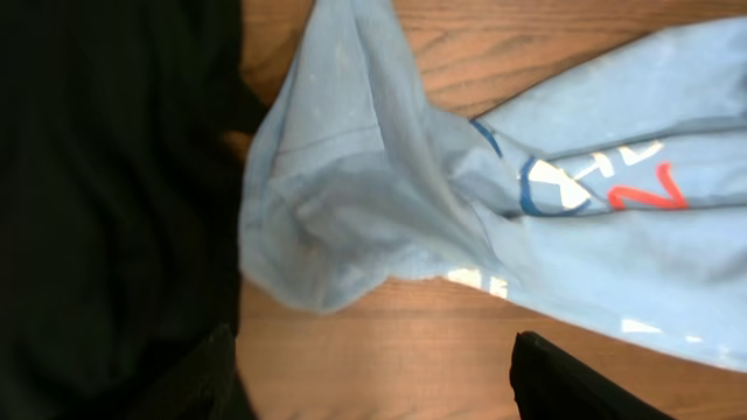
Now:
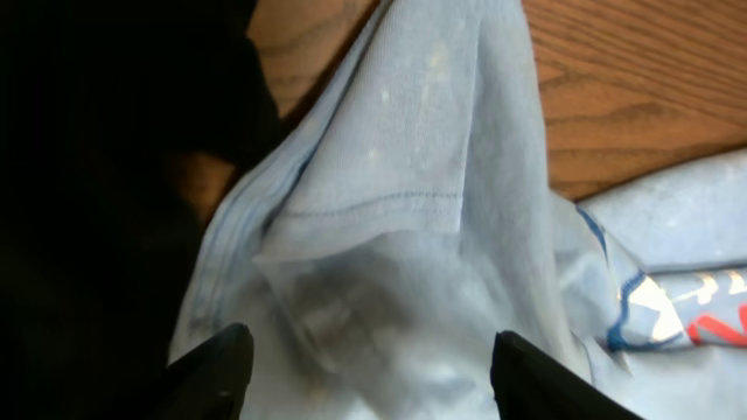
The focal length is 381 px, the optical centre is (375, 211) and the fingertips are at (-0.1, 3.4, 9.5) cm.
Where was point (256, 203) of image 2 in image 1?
[264, 152]
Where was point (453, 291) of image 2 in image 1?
[390, 186]
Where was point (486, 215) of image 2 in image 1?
[390, 135]
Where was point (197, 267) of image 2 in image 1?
[243, 194]
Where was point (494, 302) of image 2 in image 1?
[417, 191]
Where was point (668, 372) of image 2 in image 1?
[576, 229]
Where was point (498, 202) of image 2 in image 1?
[392, 126]
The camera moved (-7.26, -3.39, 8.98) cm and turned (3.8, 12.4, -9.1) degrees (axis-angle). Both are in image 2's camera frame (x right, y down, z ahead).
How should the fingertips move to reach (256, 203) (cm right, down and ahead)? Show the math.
Same point in image 1: (264, 152)
Lens distortion: small
With the camera's turn undone = (264, 152) rotated by (-3.8, -12.4, 9.1) degrees = (179, 149)
Shift in x = 179 - 256 = -77 px
Pixels from centre = 179 - 375 = -196 px
Depth = (focal length * move right - pixels from centre * move ahead) / shift = (381 * (-7.26) - (-196) * 8.98) / (-77) = (-2766.06 - (-1760.08)) / (-77) = -1005.98 / (-77) = 13.1 cm
Right of the camera = (x - centre x) * depth / focal length = (256 - 375) * 13.1 / 381 = -4.1 cm
Down from the camera = (y - centre y) * depth / focal length = (203 - 211) * 13.1 / 381 = -0.3 cm
From the fingertips = (right, down, depth) - fingertips = (-4.1, -0.3, 13.1) - (-0.1, 3.4, 9.5) = (-4.0, -3.7, 3.6) cm
Between the fingers? no
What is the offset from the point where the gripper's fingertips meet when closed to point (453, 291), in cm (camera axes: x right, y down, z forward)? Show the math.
Same point in image 1: (390, 186)
Lens distortion: small
With the camera's turn undone = (390, 186) rotated by (-3.8, -12.4, 9.1) degrees = (309, 207)
Shift in x = 309 - 453 = -144 px
Pixels from centre = 309 - 375 = -66 px
Depth = (focal length * move right - pixels from centre * move ahead) / shift = (381 * (-7.26) - (-66) * 8.98) / (-144) = (-2766.06 - (-592.68)) / (-144) = -2173.38 / (-144) = 15.1 cm
Right of the camera = (x - centre x) * depth / focal length = (453 - 375) * 15.1 / 381 = 3.1 cm
Down from the camera = (y - centre y) * depth / focal length = (291 - 211) * 15.1 / 381 = 3.2 cm
From the fingertips = (right, down, depth) - fingertips = (3.1, 3.2, 15.1) - (-0.1, 3.4, 9.5) = (3.2, -0.2, 5.6) cm
Between the fingers? no
